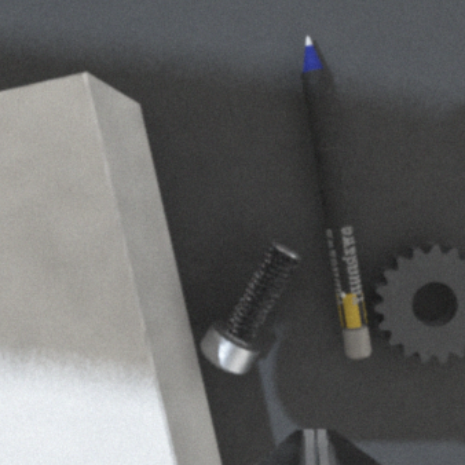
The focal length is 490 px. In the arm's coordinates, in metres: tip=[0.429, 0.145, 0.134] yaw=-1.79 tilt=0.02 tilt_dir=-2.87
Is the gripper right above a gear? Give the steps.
Gear: at (458, 314)
Where the gripper would land: (309, 391)
Gap right in the picture ≈ 0.051 m
Gap up in the picture ≈ 0.029 m
Picture right, in the arm's axes = (cos(yaw), sin(yaw)) = (cos(-1.79), sin(-1.79)) = (-0.217, -0.976)
Picture up, in the arm's axes = (-sin(yaw), cos(yaw)) = (0.976, -0.217)
Move = gap right · picture right + gap up · picture up = 0.051 · (-0.217, -0.976) + 0.029 · (0.976, -0.217) = (0.017, -0.056) m
New position = tip + move = (0.429, 0.145) + (0.017, -0.056) = (0.446, 0.089) m
Length of the move = √(0.017² + (-0.056)²) = 0.059 m
Lined up (within 0.02 m)? 0.059 ≥ 0.02, so no
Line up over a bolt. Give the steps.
Bolt: at (249, 312)
Where the gripper would land: (309, 391)
Gap right in the picture ≈ -0.018 m
Gap up in the picture ≈ 0.032 m
Picture right, in the arm's axes = (cos(yaw), sin(yaw)) = (cos(-1.79), sin(-1.79)) = (-0.217, -0.976)
Picture up, in the arm's axes = (-sin(yaw), cos(yaw)) = (0.976, -0.217)
Move = gap right · picture right + gap up · picture up = -0.018 · (-0.217, -0.976) + 0.032 · (0.976, -0.217) = (0.035, 0.011) m
New position = tip + move = (0.429, 0.145) + (0.035, 0.011) = (0.464, 0.156) m
Length of the move = √(0.035² + 0.011²) = 0.037 m
Lined up to begin with (within 0.02 m)? 0.037 ≥ 0.02, so no
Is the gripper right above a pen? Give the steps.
Pen: at (334, 205)
Where the gripper would land: (309, 391)
Gap right in the picture ≈ 0.010 m
Gap up in the picture ≈ 0.066 m
Picture right, in the arm's axes = (cos(yaw), sin(yaw)) = (cos(-1.79), sin(-1.79)) = (-0.217, -0.976)
Picture up, in the arm's axes = (-sin(yaw), cos(yaw)) = (0.976, -0.217)
Move = gap right · picture right + gap up · picture up = 0.010 · (-0.217, -0.976) + 0.066 · (0.976, -0.217) = (0.062, -0.024) m
New position = tip + move = (0.429, 0.145) + (0.062, -0.024) = (0.491, 0.121) m
Length of the move = √(0.062² + (-0.024)²) = 0.066 m
Lined up (within 0.02 m)? 0.066 ≥ 0.02, so no
